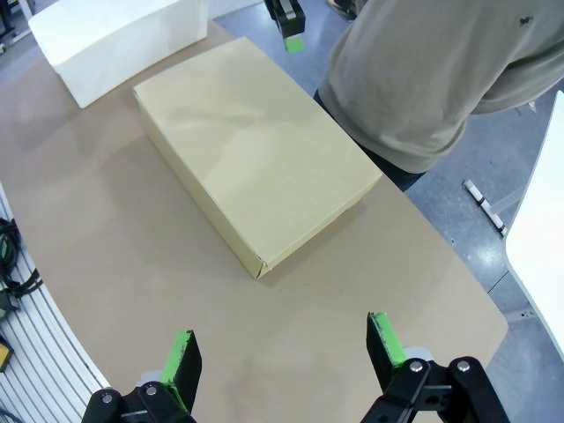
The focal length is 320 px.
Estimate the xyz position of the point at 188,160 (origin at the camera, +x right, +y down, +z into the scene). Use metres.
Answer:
(-0.122, -0.074, 0.401)

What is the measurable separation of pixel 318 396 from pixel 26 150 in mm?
703

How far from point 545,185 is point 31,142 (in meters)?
1.26

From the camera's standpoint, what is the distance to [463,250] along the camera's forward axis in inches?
61.18

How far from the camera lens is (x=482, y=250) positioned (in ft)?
5.16

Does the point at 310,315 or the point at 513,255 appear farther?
the point at 513,255

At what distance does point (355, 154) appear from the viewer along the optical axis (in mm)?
442

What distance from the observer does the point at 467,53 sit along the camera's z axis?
399mm

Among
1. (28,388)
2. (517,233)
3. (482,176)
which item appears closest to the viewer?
(28,388)

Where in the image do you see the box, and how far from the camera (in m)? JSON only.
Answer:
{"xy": [256, 166], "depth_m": 0.412}

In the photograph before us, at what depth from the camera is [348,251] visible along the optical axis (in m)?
0.52

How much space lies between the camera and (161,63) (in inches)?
23.80

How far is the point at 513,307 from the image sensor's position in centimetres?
146.7

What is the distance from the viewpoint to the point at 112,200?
48.9cm

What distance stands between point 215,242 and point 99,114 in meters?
0.36

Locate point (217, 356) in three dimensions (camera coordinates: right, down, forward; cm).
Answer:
(-9.5, 20.4, 43.6)

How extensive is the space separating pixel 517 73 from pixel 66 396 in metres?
1.01

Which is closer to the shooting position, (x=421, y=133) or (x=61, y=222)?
(x=61, y=222)
